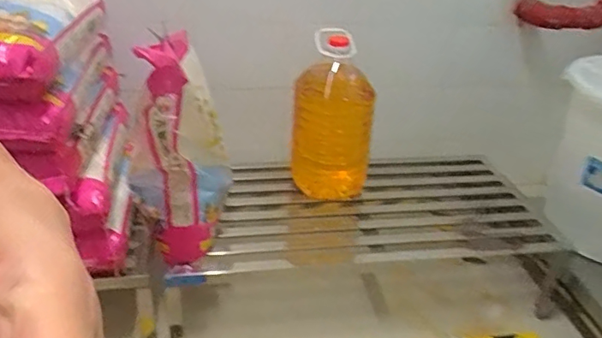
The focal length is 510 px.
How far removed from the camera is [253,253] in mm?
1500

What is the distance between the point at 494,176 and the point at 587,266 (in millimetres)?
442

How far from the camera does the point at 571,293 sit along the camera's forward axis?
1.655 meters

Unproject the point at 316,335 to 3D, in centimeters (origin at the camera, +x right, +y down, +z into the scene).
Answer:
(5.3, 57.5, 174.8)

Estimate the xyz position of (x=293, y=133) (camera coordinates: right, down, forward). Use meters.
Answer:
(-0.026, -0.120, 1.737)

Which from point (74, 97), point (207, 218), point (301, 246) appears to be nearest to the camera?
point (74, 97)

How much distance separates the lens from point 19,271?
0.145 meters

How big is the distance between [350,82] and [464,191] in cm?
59.8

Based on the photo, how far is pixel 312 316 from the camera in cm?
176.6

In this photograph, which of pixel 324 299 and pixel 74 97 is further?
pixel 324 299

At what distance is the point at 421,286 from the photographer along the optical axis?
1.720 metres

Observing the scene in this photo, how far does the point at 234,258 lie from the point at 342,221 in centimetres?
36.4

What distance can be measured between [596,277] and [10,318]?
1.828 metres

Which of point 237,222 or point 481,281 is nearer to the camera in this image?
point 237,222

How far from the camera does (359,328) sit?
5.666ft

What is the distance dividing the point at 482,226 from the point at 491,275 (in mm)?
243

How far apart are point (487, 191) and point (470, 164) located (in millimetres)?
212

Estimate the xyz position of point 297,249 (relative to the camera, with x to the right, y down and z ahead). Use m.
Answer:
(-0.010, 0.242, 1.526)

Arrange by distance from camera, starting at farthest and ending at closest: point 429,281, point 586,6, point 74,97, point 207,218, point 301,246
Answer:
point 586,6 > point 429,281 > point 301,246 > point 207,218 > point 74,97

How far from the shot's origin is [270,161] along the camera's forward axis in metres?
1.887

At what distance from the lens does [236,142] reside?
199.8 cm

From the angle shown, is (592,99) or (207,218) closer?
(207,218)

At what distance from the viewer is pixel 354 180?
1.803 m
